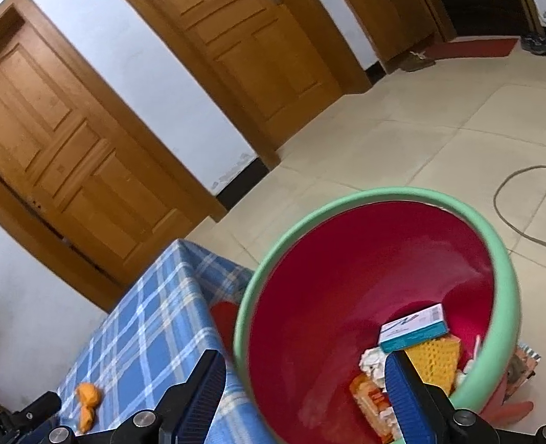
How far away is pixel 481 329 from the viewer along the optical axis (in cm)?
30.6

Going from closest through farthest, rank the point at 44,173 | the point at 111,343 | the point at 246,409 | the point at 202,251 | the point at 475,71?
the point at 246,409
the point at 111,343
the point at 202,251
the point at 475,71
the point at 44,173

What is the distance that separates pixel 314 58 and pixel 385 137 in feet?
3.357

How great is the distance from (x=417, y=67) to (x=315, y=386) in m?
2.203

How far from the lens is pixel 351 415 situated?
33.6 centimetres

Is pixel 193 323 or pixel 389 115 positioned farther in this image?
pixel 389 115

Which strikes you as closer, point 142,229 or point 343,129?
point 343,129

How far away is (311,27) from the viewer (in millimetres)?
1890

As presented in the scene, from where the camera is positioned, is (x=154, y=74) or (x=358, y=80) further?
(x=358, y=80)

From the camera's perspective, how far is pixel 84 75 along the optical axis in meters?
1.338

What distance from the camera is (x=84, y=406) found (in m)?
0.303

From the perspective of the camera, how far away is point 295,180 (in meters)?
1.662

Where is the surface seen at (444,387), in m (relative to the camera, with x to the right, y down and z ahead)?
(0.194, 0.185, 0.285)

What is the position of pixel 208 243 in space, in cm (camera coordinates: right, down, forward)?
(-37.0, 11.7, 178.2)

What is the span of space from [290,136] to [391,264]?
1946 millimetres

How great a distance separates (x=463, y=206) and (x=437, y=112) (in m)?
1.422

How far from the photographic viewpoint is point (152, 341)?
1.068 feet

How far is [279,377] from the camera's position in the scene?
0.296 metres

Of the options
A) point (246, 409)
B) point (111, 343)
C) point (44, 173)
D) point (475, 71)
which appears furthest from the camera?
point (44, 173)

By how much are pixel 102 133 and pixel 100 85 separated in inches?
13.54

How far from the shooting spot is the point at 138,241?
1.972 meters

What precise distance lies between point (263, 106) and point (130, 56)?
3.083 feet

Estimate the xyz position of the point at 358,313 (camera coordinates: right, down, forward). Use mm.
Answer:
(106, 113, 374)
